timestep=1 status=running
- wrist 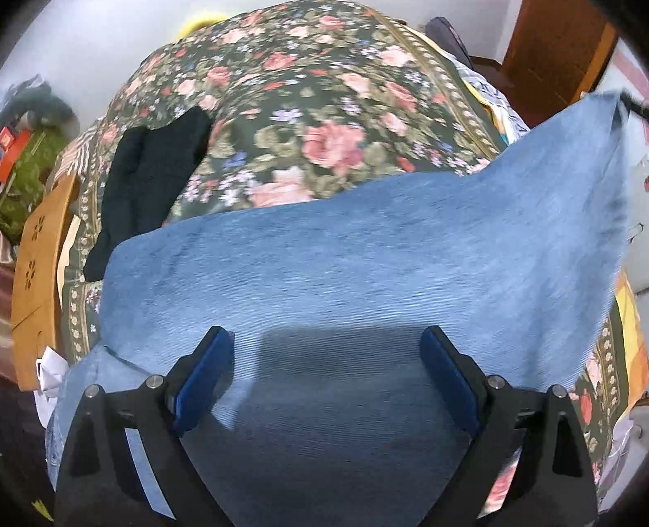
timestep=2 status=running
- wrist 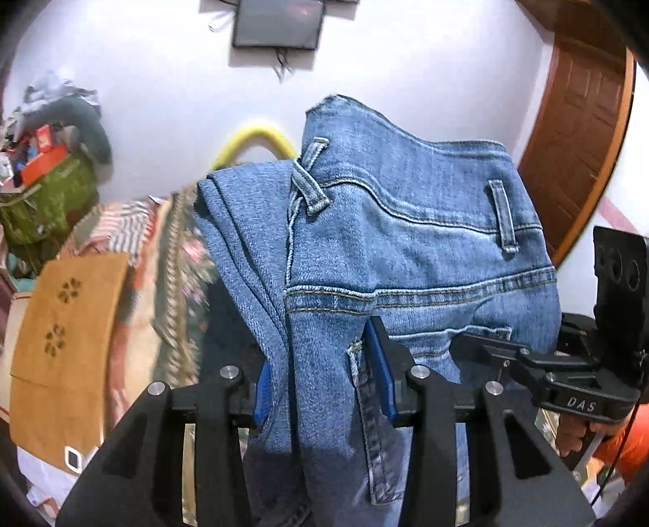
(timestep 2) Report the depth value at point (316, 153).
12.0 cm
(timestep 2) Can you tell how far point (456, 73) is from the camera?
107.7 cm
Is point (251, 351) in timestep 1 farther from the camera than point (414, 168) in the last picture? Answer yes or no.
no
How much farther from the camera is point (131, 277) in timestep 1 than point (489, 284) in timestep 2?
2.0 cm
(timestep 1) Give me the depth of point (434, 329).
10.3 cm
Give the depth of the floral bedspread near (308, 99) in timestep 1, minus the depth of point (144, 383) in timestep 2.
-5.1 cm
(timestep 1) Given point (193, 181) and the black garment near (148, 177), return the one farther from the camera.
the black garment near (148, 177)
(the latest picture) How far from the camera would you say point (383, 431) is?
8.8 cm
